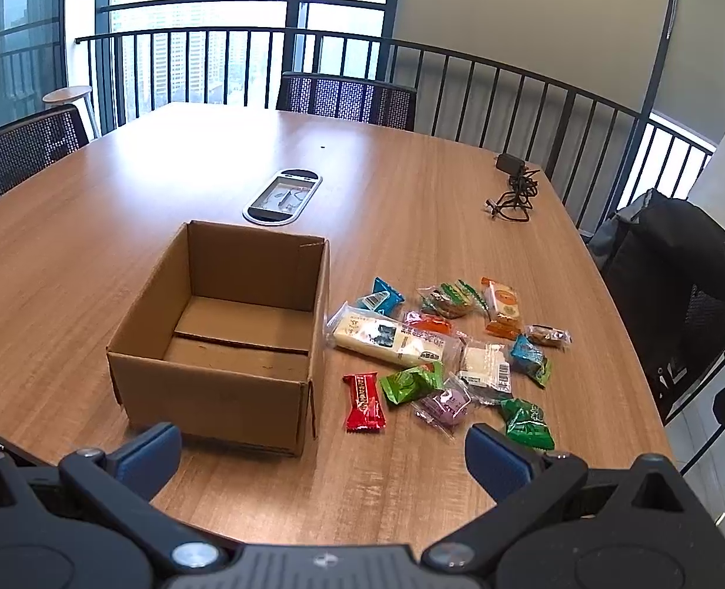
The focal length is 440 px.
Range to the spot at pixel (168,283)? (Unit: m) Leave out the unit.
0.399
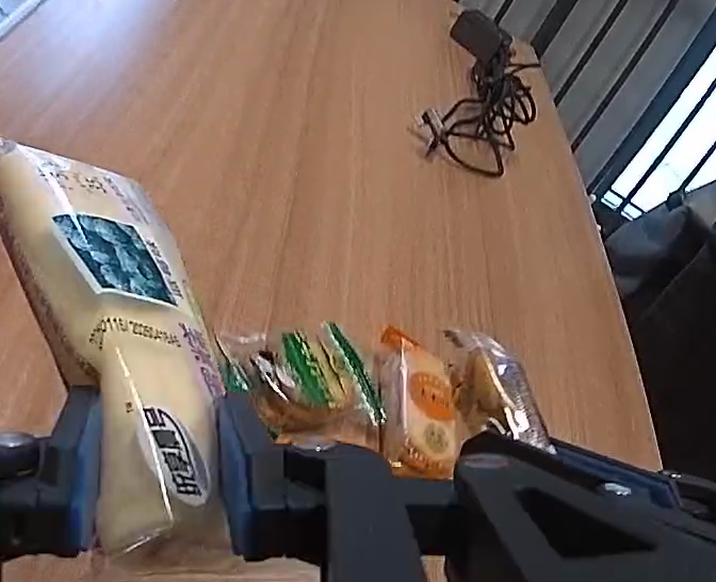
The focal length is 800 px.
Range to the spot at pixel (564,316)? (Unit: m) Leave out the unit.
0.614
